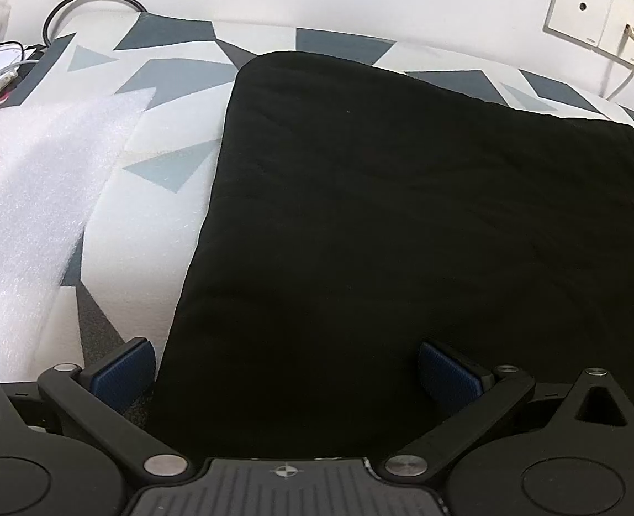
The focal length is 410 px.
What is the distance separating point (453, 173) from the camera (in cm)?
19.1

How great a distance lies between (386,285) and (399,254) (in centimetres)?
1.5

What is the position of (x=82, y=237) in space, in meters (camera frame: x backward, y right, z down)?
(-0.190, -0.121, -0.010)

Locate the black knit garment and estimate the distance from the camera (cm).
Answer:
(422, 224), 17.2 cm

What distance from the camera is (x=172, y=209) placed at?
0.685 ft

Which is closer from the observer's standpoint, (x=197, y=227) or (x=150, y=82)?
(x=197, y=227)

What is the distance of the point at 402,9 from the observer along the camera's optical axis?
0.40 meters

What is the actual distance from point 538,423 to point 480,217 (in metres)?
0.11

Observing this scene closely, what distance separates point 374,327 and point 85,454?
4.20 inches

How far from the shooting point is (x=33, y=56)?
35.5cm

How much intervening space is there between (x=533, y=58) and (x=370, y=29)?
21.4cm

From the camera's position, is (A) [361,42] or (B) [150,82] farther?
(A) [361,42]

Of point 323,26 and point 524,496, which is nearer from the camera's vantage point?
point 524,496

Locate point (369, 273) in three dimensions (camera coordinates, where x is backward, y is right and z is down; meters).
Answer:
(-0.154, 0.020, 0.006)

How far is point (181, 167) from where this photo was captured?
0.761ft

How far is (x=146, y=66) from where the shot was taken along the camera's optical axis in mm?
324

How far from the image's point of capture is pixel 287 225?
15.7 cm

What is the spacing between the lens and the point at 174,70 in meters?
0.32
